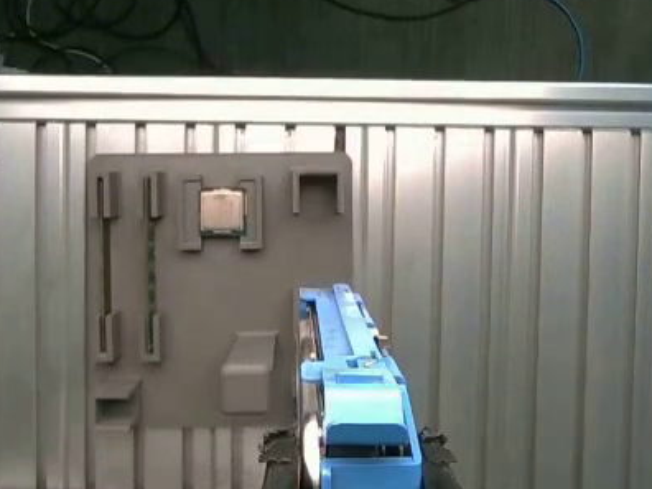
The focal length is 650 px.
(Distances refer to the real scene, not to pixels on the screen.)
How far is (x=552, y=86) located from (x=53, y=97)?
39.9cm

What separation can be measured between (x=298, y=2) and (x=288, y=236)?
0.95 metres

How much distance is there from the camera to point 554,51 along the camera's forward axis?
1360 mm

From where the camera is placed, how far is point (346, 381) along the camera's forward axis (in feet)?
0.49

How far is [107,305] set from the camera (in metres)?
0.50

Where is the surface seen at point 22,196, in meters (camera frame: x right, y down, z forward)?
(-0.243, -0.038, 0.510)

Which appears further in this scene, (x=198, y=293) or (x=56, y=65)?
(x=56, y=65)

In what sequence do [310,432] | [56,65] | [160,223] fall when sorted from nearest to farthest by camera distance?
[310,432], [160,223], [56,65]

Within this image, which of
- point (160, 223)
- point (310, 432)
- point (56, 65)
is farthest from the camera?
point (56, 65)

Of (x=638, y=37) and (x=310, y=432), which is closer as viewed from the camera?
(x=310, y=432)

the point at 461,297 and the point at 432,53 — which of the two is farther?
the point at 432,53

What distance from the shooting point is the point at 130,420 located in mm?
492

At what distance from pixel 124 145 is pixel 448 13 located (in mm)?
1013

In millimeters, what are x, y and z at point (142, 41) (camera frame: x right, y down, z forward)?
(-380, -419, 1320)

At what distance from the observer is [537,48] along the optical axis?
4.455 ft

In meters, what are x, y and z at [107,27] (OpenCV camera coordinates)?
(-0.452, -0.450, 1.316)

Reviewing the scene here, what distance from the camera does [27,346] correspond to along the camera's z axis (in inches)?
20.39

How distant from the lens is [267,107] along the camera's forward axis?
51.5cm

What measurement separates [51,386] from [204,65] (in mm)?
942

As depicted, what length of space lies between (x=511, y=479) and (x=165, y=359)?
29.6cm

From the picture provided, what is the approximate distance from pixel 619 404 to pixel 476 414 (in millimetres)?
118

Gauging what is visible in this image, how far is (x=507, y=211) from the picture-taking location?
528 millimetres

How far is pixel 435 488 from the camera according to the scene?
0.13m
